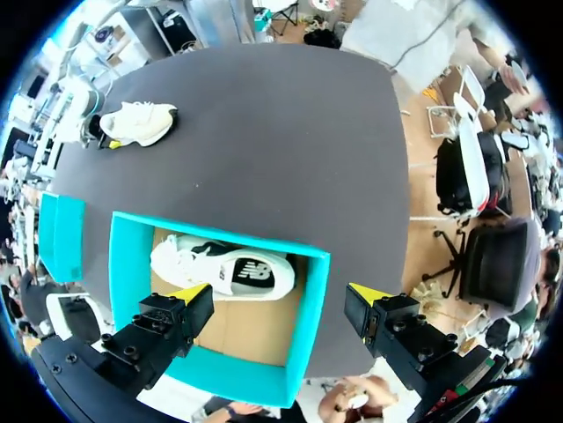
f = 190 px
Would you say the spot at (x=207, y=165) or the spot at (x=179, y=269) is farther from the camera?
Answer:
The spot at (x=207, y=165), I'd say.
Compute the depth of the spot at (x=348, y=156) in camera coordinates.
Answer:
Roughly 385 mm from the viewpoint.
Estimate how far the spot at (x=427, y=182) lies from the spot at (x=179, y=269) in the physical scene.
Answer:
Best guess: 1617 mm.
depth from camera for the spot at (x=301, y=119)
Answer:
The depth is 396 mm.
